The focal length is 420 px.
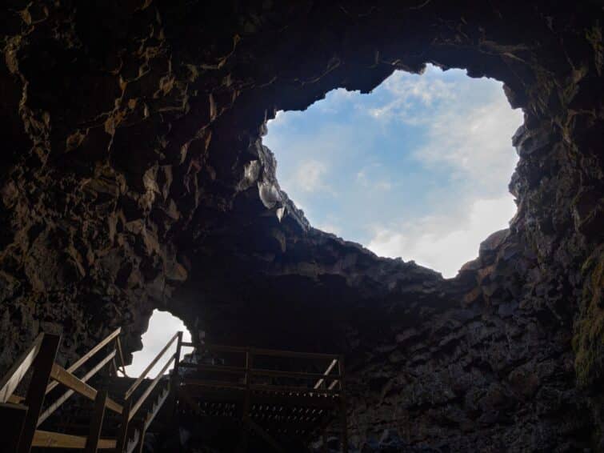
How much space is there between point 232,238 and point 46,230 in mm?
8453

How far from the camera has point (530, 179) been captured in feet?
51.4

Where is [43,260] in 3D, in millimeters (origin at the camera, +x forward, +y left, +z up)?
(9750, 6066, -798)

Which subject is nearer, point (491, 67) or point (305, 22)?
point (305, 22)

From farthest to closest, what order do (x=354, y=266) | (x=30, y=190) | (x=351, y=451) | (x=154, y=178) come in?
1. (x=354, y=266)
2. (x=351, y=451)
3. (x=154, y=178)
4. (x=30, y=190)

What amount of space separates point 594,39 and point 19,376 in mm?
13289

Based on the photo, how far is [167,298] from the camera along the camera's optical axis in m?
16.3

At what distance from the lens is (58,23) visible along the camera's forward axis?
7484 mm

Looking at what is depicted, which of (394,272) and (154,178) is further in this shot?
(394,272)

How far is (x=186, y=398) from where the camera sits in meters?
9.27

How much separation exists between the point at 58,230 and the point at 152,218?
381 cm

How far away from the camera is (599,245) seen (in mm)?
12047

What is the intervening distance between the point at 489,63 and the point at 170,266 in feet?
46.0

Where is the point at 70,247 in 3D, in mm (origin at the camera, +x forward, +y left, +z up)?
(10297, 5752, -526)

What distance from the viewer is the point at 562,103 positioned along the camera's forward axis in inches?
484

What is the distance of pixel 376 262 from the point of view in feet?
64.5

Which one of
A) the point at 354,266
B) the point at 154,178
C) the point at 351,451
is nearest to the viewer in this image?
the point at 154,178

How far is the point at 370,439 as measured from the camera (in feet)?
52.9

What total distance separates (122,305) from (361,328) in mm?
11101

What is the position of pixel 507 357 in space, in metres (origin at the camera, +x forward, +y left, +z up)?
(15.48, -7.66, -4.88)

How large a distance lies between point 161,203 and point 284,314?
354 inches

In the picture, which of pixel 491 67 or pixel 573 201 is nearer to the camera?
pixel 573 201

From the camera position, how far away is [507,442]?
13.8 meters
